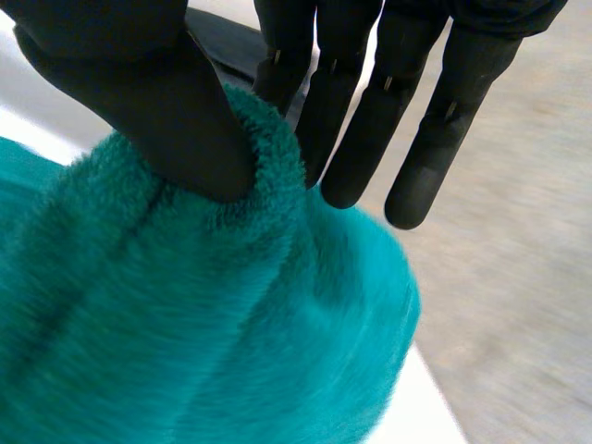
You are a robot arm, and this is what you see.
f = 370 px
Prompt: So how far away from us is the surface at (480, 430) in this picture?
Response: The surface at (480, 430) sits about 52.8 cm away.

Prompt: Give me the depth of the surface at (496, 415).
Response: It's about 52.3 cm away.

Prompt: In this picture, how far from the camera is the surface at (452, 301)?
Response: The camera is 60.7 cm from the surface at (452, 301).

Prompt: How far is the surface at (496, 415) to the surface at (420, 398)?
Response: About 13.1 cm apart.

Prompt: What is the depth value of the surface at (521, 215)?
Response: I'd say 58.7 cm.

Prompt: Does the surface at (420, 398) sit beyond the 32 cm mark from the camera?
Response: yes

